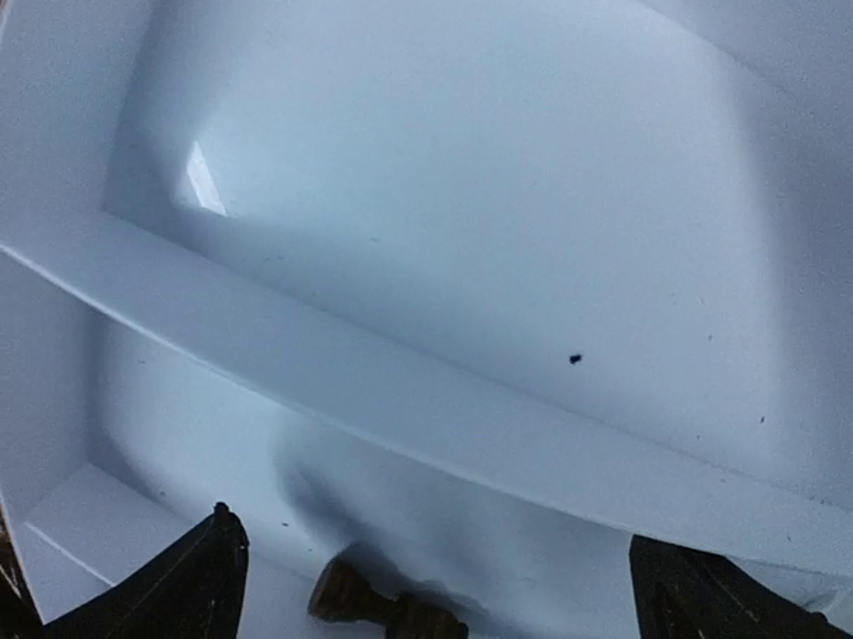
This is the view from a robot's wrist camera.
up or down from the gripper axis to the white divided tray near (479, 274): up
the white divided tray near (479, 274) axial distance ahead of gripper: 0.018 m
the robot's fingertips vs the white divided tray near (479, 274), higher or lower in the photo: lower
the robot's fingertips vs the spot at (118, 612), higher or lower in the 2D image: higher
